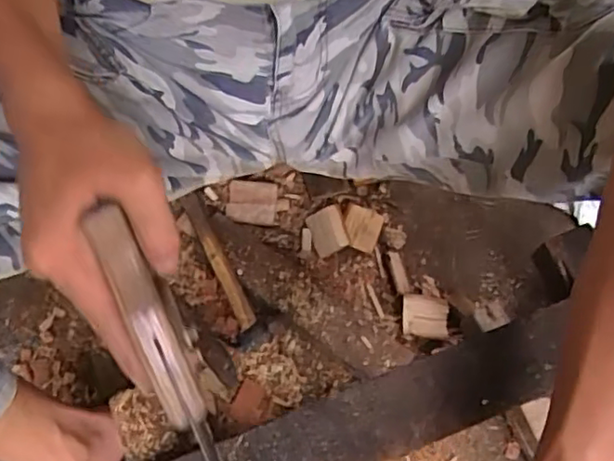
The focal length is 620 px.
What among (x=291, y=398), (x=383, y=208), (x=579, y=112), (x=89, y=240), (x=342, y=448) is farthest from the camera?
(x=383, y=208)

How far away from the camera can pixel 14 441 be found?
0.587 metres

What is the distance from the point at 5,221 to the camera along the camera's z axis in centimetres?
45.2

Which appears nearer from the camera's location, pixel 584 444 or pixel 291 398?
pixel 584 444

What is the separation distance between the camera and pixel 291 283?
2.661ft

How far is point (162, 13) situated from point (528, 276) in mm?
624

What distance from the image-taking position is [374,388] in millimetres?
452

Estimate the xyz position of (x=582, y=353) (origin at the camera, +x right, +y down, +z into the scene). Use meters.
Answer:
(0.146, 0.065, 0.321)

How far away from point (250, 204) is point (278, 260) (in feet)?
0.326

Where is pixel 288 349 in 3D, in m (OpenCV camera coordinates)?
(-0.025, 0.158, 0.824)

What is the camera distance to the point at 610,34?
37.0 cm

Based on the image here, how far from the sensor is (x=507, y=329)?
18.35 inches

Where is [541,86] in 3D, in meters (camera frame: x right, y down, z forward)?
(0.155, -0.095, 0.402)

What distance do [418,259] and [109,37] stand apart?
0.537 meters

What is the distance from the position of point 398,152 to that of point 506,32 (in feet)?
0.452

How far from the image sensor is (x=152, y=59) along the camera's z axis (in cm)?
49.0

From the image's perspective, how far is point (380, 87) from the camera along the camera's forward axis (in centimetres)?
49.7

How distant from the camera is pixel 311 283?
811 mm

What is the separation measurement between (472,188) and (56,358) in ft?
1.936

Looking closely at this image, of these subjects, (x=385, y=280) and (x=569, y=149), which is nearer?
(x=569, y=149)

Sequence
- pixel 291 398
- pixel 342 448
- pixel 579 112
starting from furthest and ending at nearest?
pixel 291 398, pixel 342 448, pixel 579 112

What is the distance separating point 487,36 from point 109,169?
0.277m

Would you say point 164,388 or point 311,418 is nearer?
point 164,388
